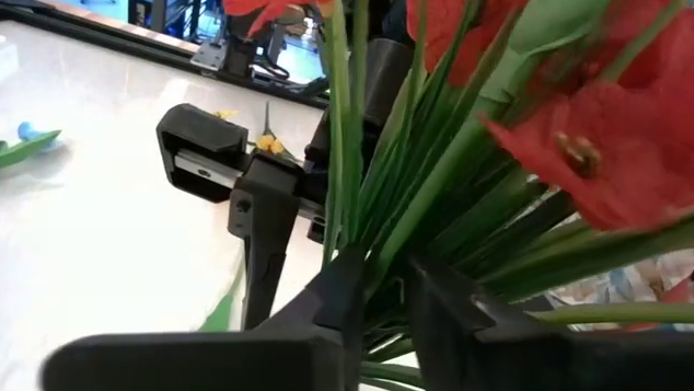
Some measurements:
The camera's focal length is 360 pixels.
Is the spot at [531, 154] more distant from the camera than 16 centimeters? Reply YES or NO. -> NO
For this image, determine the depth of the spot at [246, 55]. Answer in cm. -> 69.3 centimeters
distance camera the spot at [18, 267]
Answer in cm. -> 27.0 centimeters
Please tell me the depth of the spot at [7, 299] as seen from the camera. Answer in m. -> 0.249 meters
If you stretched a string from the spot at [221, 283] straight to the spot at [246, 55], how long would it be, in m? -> 0.515 meters
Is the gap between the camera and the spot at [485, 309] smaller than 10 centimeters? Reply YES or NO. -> YES
